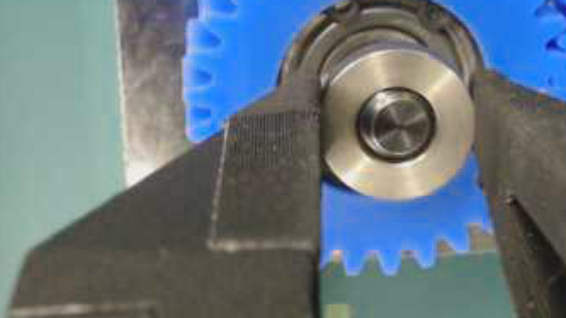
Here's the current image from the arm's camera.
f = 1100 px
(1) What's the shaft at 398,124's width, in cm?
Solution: Something like 1.2 cm.
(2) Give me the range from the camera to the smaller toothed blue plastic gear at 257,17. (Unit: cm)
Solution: Roughly 17.7 cm.
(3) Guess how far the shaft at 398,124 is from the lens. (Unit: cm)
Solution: 16.5 cm, roughly.
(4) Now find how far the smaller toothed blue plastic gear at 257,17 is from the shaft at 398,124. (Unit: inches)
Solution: It's about 1.2 in.
